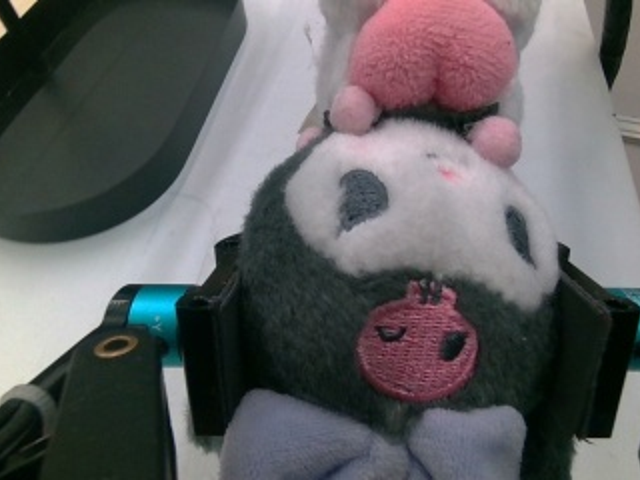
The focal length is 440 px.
camera to the mat at x=41, y=141 distance pls
Answer in metres. 0.311 meters.
Give me the depth of the point at x=187, y=129. Answer in metres. 0.292 meters.
Is distance camera to the point at x=265, y=161 smaller than 0.2 meters? Write 1 for yes and 0 for no. 0
How far does the point at x=73, y=71 lie from the point of view of this shot in metres? 0.351 meters.
Verify: the point at x=605, y=457 has smaller depth from the camera than the point at x=135, y=211. Write 1 for yes and 0 for no. 1
